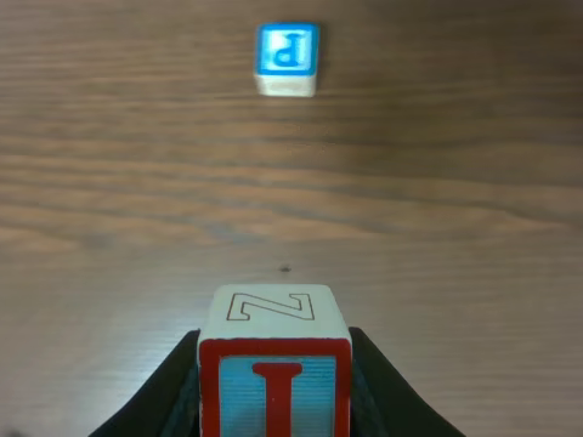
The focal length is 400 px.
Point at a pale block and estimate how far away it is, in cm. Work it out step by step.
Position in the image: (287, 44)
Edge pixels: (256, 60), (317, 60)
Apparent size = 317 - 256 = 61 px
Physical size ≈ 3.3 cm
Depth = focal length · physical size / apparent size = 400 · 3.3 / 61 = 21.6 cm
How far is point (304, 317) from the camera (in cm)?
8.2
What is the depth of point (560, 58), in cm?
22.7
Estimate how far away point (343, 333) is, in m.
0.077
